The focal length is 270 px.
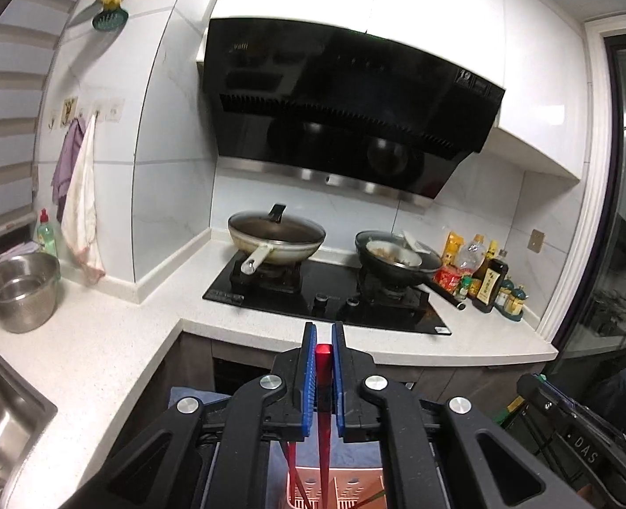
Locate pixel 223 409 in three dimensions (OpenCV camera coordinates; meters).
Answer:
(-0.029, 0.048, 0.072)

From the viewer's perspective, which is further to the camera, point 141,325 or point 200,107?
point 200,107

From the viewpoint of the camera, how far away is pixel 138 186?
1.772 feet

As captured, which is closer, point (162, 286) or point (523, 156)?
point (162, 286)

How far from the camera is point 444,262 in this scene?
1.144 m

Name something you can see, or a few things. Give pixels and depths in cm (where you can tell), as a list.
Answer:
- black hob [323, 295]: 79.7 cm
- steel pot [19, 290]
- red chopstick [324, 414]
- white counter [103, 352]: 41.7 cm

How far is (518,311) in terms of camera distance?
36.14 inches

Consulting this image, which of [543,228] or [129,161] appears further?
[543,228]

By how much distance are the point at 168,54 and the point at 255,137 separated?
47.8cm

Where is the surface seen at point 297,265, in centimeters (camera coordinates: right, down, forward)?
(-5.7, 4.1, 97.0)

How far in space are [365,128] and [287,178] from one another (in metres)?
0.395

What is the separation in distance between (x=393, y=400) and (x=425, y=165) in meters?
1.007

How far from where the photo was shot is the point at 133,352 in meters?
0.453

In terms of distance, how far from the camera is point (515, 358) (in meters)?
0.679

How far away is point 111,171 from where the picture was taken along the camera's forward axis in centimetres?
49.8

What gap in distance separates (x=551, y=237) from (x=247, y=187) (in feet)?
4.453

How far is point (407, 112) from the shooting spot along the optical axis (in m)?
0.676

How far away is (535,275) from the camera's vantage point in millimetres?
924
